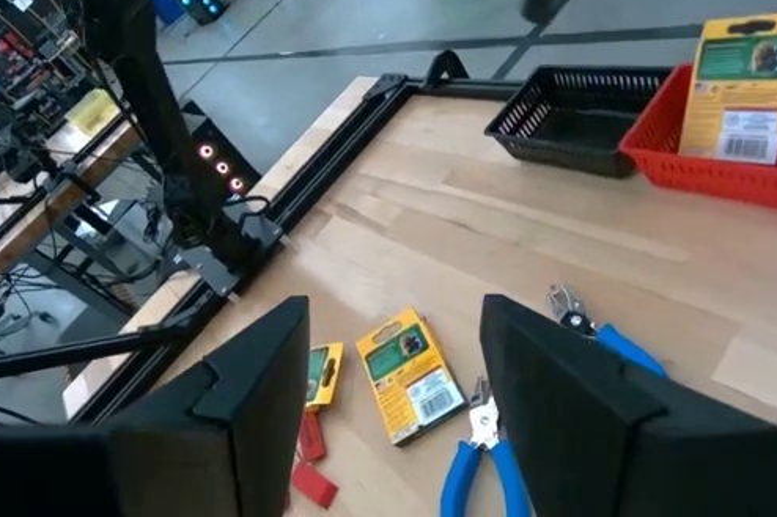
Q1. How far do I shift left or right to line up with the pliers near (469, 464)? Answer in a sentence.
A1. The left/right displacement of the pliers near (469, 464) relative to the tool tip is 0.076m right.

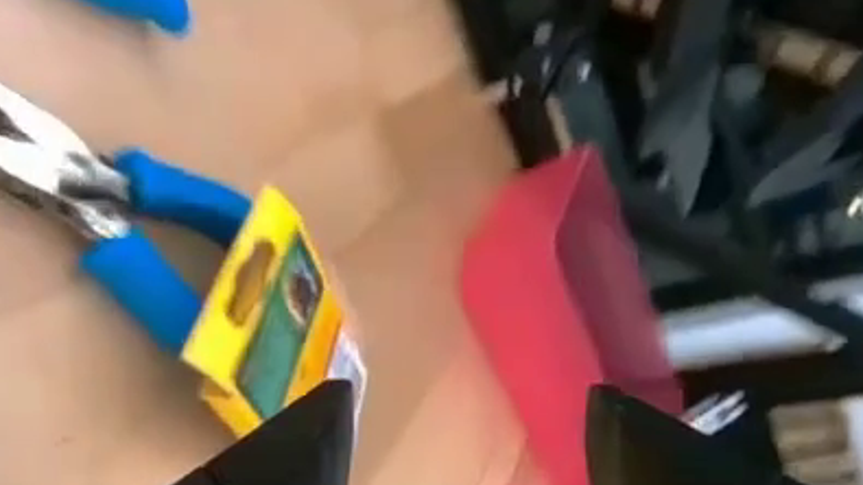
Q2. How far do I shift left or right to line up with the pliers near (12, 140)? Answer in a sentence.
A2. The left/right displacement of the pliers near (12, 140) relative to the tool tip is 0.117m left.

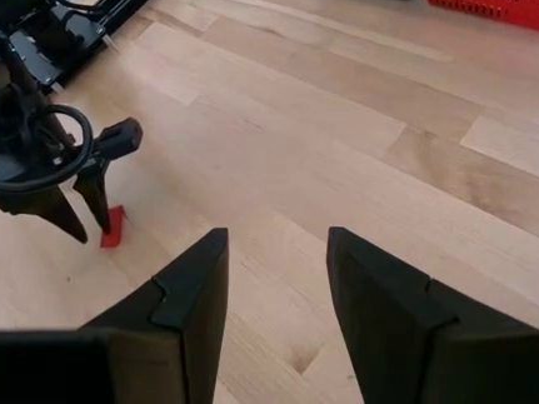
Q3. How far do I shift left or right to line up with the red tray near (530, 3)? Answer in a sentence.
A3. The left/right displacement of the red tray relative to the tool tip is 0.251m right.

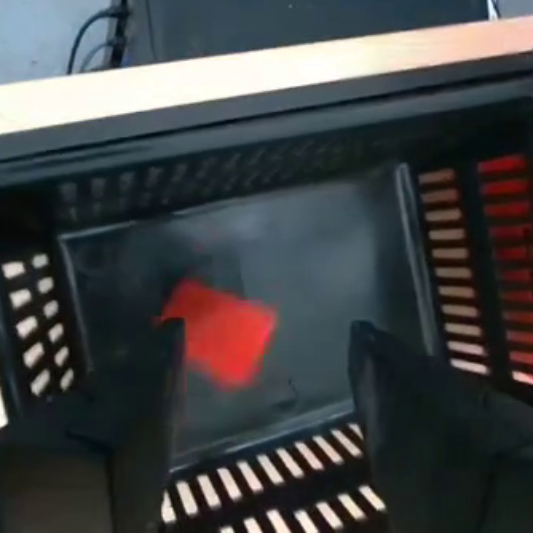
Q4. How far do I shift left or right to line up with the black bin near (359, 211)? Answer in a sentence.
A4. The left/right displacement of the black bin relative to the tool tip is 0.041m right.

